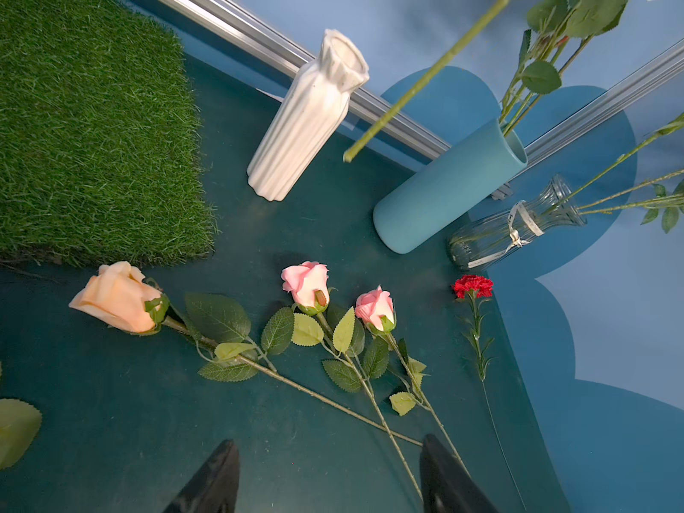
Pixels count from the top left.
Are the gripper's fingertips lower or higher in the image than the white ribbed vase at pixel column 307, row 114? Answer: The gripper's fingertips are lower in the image.
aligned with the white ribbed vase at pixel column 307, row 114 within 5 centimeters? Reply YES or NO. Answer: NO.
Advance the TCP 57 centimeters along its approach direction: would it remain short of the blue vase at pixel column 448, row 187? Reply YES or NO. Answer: NO.
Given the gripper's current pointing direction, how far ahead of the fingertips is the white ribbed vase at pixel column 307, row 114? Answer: 24.2 centimeters more.
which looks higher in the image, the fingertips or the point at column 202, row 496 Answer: In the image, the fingertips appear higher than the point at column 202, row 496.
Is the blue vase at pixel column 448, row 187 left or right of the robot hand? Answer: Right, no doubt.
